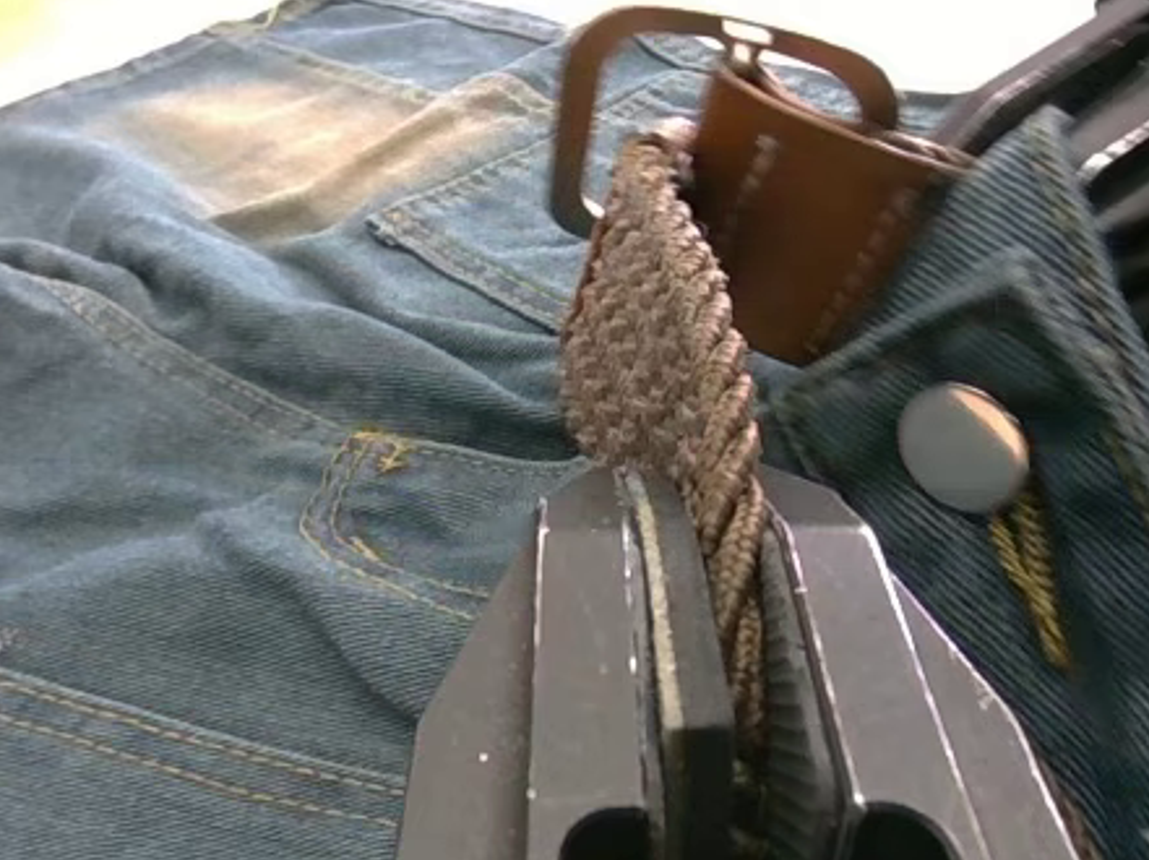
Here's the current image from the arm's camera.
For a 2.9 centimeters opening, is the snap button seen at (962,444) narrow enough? yes
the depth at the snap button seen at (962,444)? The snap button seen at (962,444) is at a depth of 11.3 centimeters.
